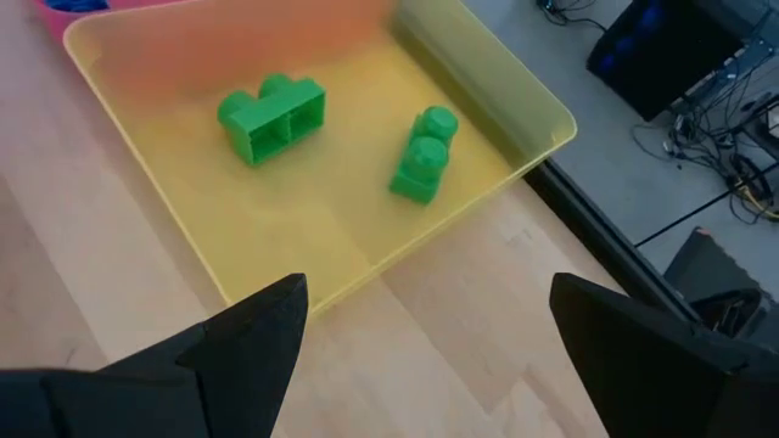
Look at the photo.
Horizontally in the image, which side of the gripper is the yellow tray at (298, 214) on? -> Left.
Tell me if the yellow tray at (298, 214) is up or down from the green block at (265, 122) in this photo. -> Down.
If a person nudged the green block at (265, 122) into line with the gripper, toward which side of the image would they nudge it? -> Right.
